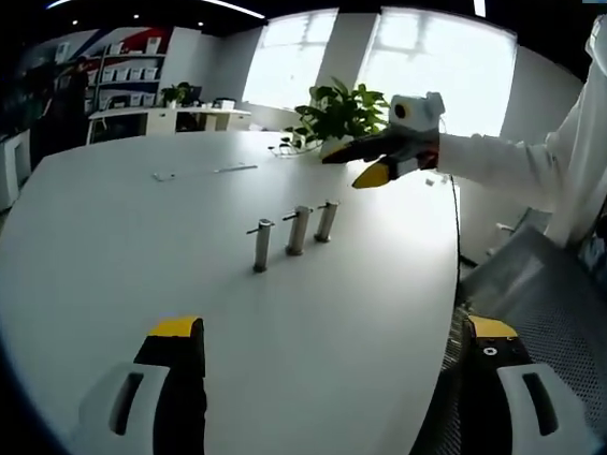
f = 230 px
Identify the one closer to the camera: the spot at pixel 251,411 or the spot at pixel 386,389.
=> spot at pixel 251,411
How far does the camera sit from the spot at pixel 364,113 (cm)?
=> 79.9
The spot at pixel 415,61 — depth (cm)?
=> 184.1
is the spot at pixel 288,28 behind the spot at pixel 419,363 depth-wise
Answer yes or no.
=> Yes
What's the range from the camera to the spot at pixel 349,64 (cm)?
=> 229.0
